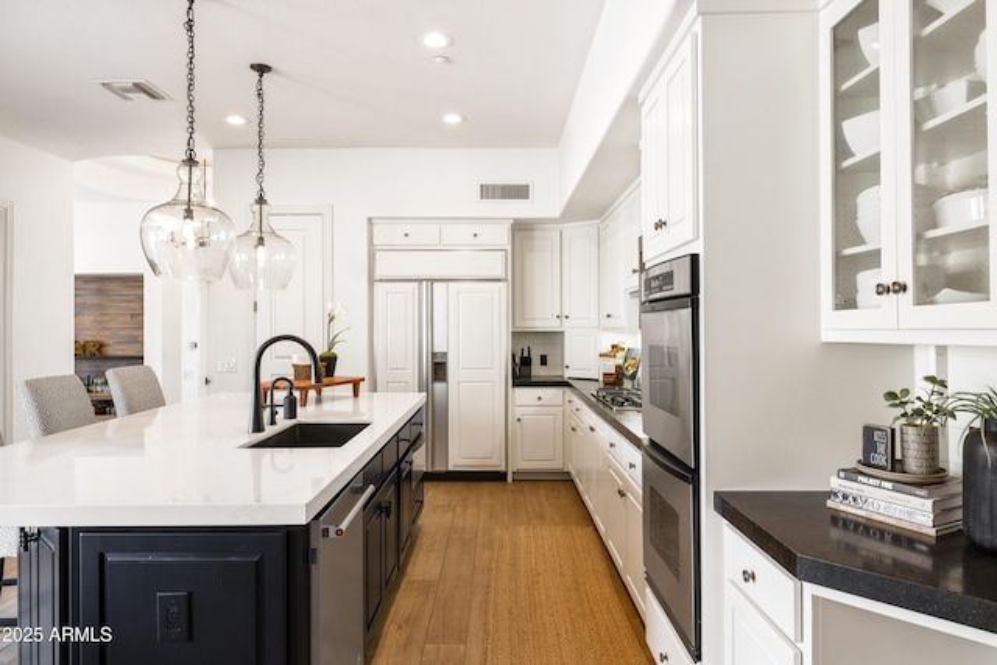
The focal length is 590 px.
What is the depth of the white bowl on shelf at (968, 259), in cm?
120.2
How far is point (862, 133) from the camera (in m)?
1.540
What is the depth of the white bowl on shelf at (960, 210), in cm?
120.1
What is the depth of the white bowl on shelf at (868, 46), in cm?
149.8
